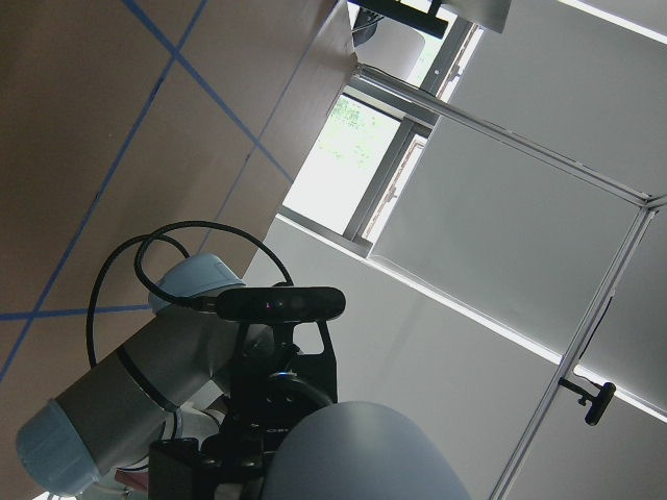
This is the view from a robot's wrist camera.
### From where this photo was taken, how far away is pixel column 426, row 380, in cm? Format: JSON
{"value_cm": 233.8}

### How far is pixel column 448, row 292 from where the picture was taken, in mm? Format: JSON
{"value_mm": 2422}

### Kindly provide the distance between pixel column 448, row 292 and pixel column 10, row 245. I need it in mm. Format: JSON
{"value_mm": 2106}

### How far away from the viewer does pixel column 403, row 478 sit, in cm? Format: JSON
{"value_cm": 20.9}

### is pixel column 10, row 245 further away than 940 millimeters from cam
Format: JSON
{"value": false}

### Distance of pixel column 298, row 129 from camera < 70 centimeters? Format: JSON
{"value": false}

